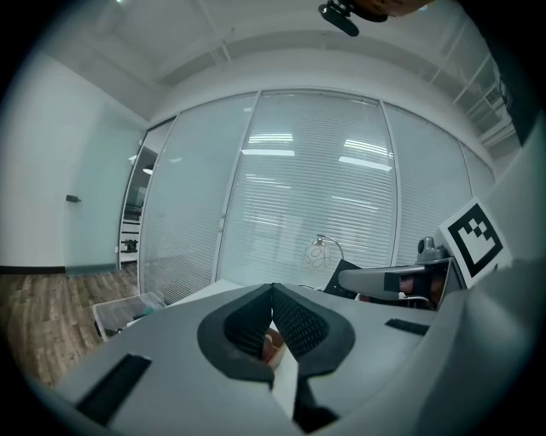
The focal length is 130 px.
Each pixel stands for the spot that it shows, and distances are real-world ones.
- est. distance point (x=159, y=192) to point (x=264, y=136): 1142 millimeters
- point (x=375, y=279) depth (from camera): 104 millimeters
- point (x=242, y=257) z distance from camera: 801 millimeters
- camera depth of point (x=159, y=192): 1041 millimeters
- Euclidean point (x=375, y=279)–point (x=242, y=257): 783 millimeters
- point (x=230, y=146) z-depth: 904 millimeters
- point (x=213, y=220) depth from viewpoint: 863 millimeters
